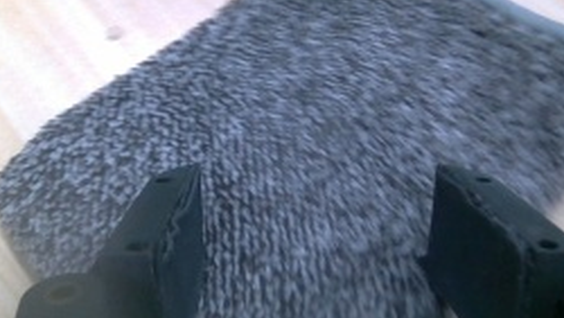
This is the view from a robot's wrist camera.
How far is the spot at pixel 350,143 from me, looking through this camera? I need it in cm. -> About 11.2 centimetres from the camera.
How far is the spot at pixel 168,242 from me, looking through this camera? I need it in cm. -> About 7.2 centimetres from the camera.
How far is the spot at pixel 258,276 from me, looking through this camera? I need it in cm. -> About 9.2 centimetres from the camera.
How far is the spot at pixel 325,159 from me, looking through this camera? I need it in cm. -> About 10.8 centimetres from the camera.
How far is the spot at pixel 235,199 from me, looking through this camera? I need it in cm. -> About 10.0 centimetres from the camera.
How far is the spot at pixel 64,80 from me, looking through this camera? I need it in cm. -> About 15.3 centimetres from the camera.
